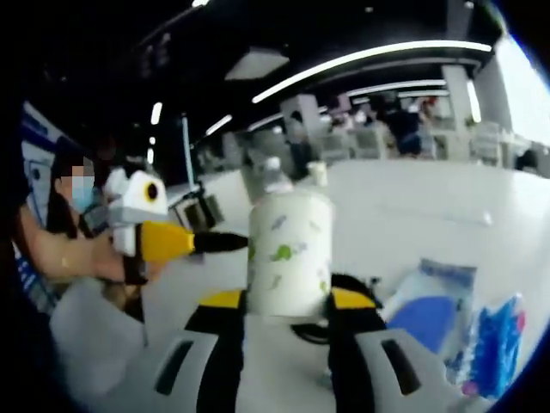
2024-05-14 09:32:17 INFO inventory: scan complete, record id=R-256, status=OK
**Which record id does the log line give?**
The record id in the log line is R-256.

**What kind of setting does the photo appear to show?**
A large indoor room with strip lights

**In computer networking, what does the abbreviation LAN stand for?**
Local area network

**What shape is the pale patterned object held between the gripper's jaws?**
It is roughly cylindrical.

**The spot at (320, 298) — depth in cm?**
about 9 centimetres

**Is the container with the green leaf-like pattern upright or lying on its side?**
Upright

